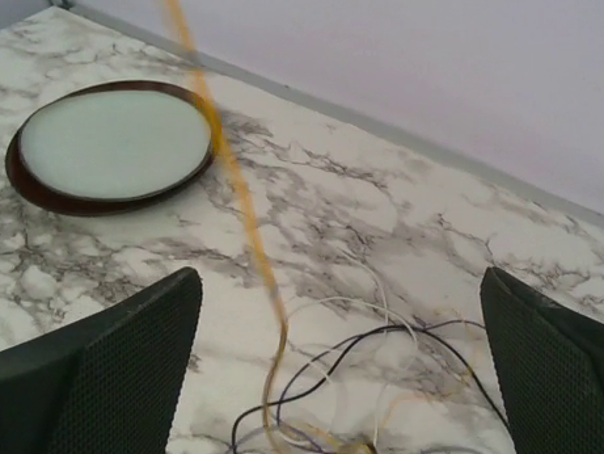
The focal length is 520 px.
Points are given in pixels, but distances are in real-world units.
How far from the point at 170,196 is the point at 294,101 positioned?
215mm

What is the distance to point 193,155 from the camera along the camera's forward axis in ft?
1.696

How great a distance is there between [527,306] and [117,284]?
0.395 meters

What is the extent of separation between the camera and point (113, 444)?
0.100m

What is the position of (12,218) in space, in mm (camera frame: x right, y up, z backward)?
(-266, 8, -498)

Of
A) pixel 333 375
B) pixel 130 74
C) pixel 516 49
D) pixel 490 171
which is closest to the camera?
pixel 333 375

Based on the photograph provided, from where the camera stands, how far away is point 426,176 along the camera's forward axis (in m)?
0.531

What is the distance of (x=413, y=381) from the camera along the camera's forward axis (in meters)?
0.385

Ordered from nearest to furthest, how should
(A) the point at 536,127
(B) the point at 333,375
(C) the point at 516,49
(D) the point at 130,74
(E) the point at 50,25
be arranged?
(B) the point at 333,375 < (C) the point at 516,49 < (A) the point at 536,127 < (D) the point at 130,74 < (E) the point at 50,25

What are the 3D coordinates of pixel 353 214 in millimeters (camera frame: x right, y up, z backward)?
(50, 12, -497)

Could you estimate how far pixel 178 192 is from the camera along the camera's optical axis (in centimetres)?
48.8

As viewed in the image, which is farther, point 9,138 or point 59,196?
point 9,138

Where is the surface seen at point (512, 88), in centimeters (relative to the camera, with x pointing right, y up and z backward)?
(20.9, 13.7, -49.0)

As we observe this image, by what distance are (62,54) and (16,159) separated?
0.768 ft

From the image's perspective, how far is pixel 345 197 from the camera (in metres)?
0.513

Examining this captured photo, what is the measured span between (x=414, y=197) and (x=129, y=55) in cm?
42.1

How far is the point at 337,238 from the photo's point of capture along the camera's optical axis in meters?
0.478

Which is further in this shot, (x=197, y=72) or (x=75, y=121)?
(x=197, y=72)

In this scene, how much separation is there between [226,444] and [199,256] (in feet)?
0.547

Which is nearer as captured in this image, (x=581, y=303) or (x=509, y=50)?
(x=581, y=303)

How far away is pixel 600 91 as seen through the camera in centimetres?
44.2

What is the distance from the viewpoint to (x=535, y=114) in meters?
0.494

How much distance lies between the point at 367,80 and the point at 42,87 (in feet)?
1.264
